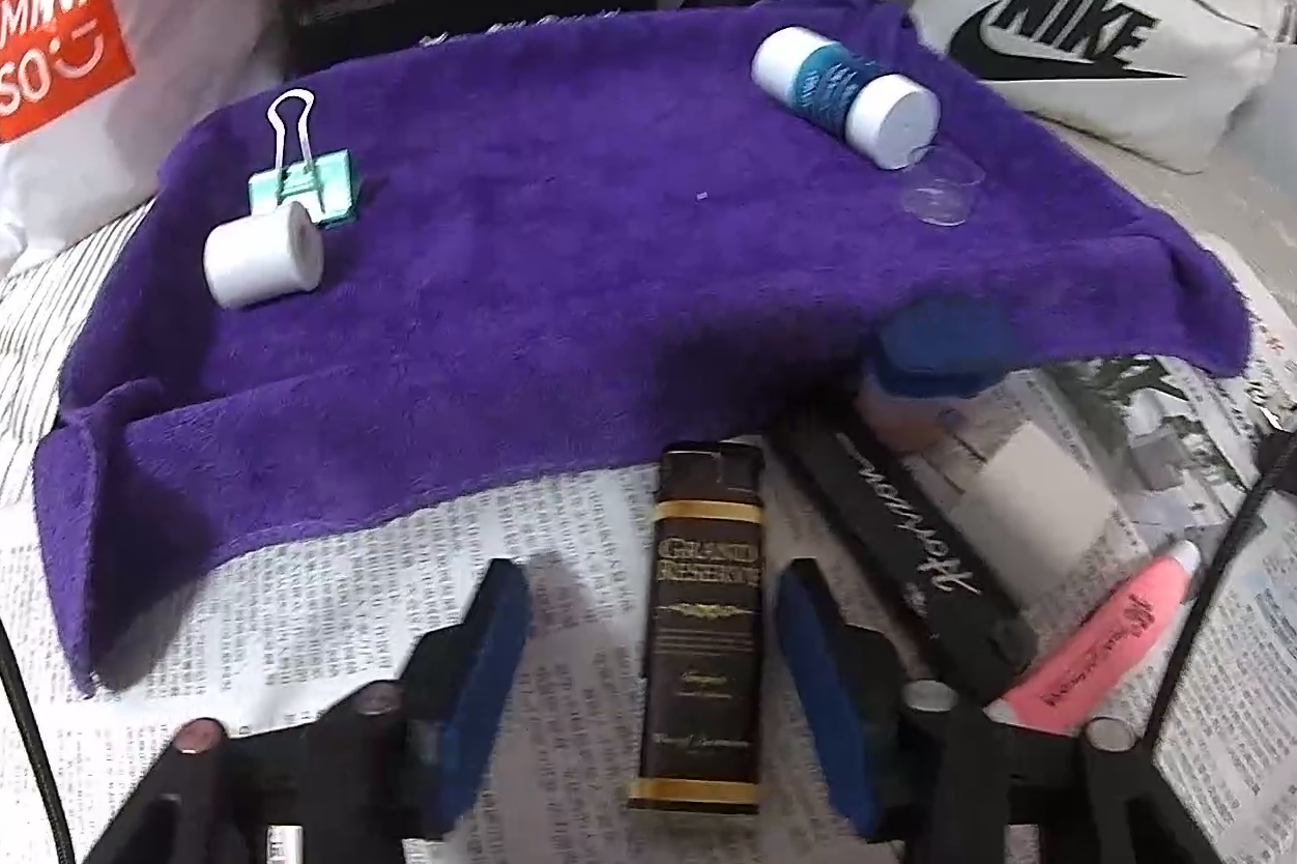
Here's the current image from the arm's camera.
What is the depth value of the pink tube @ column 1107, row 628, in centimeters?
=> 10.4 centimetres
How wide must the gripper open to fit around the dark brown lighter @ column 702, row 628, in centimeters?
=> 2.2 centimetres
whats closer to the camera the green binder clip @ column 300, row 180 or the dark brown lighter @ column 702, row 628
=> the dark brown lighter
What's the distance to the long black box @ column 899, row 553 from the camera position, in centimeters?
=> 12.0 centimetres
